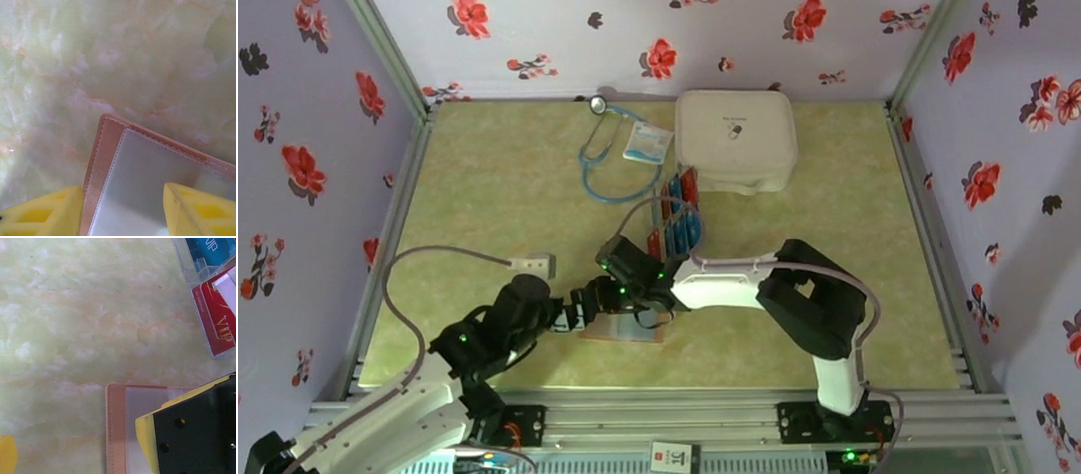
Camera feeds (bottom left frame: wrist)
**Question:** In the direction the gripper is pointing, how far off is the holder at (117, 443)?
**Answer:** Approximately 0.059 m

